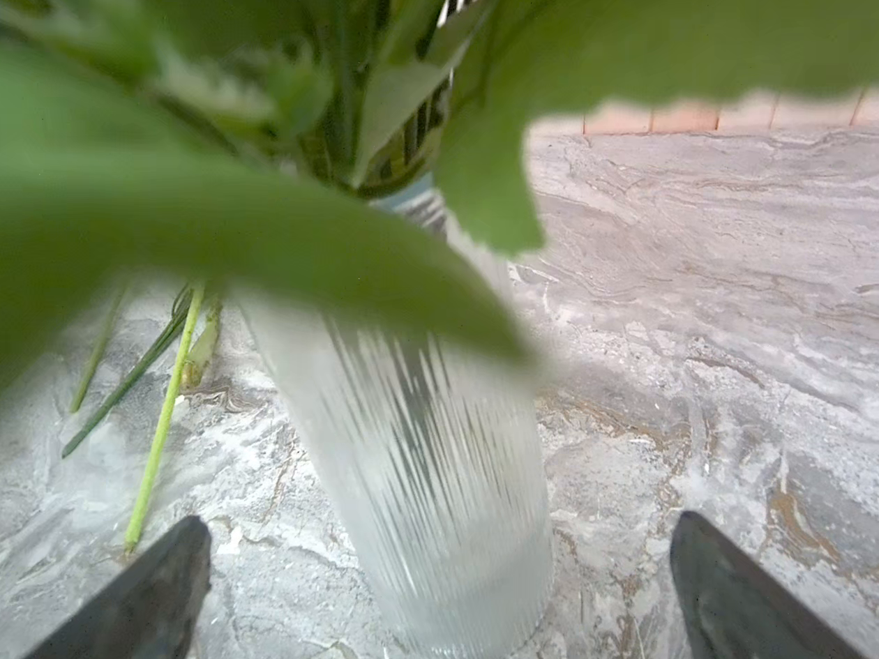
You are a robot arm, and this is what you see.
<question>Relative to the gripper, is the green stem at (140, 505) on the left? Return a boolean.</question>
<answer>true</answer>
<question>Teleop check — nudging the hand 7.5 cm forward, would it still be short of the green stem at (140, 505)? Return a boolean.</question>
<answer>true</answer>
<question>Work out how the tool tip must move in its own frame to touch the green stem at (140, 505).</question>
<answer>left by 16.7 cm, down by 14.5 cm, forward by 12.3 cm</answer>
